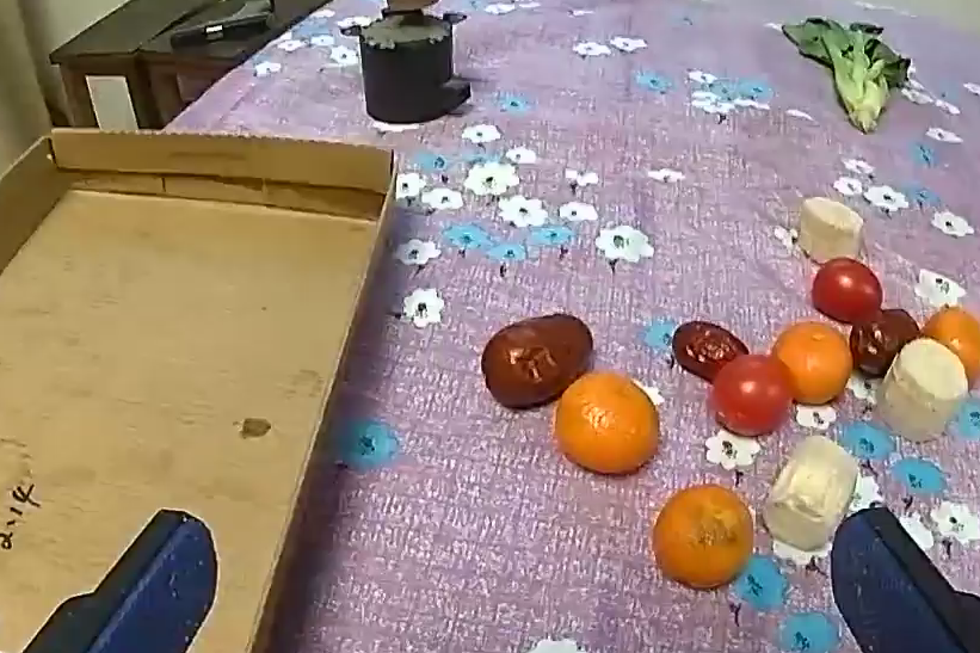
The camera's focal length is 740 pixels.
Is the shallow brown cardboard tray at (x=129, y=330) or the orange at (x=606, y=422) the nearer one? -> the orange
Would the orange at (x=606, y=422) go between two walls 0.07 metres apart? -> yes
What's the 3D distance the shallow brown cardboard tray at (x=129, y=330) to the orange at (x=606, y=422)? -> 20.4 centimetres
